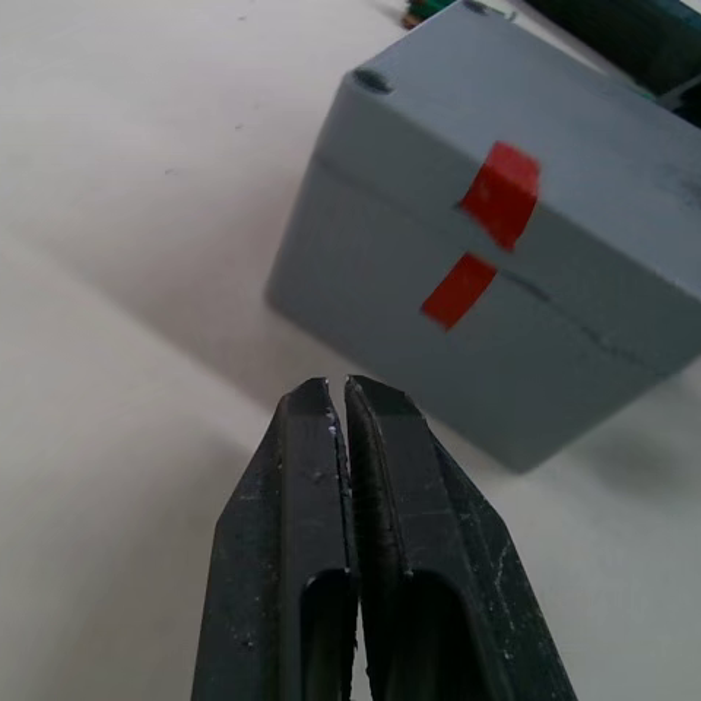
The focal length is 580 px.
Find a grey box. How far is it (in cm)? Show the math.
Position in the image: (624, 278)
Edges: (329, 114), (694, 357)
Size in pixels = √((694 − 329)² + (357 − 114)²) = 438 px
True size ≈ 7.5 cm
Distance = focal length × true size ÷ size in pixels = 580 × 7.5 ÷ 438 = 9.9 cm
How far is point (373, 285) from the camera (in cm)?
11.8
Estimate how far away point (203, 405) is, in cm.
11.2
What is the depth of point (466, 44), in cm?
12.4
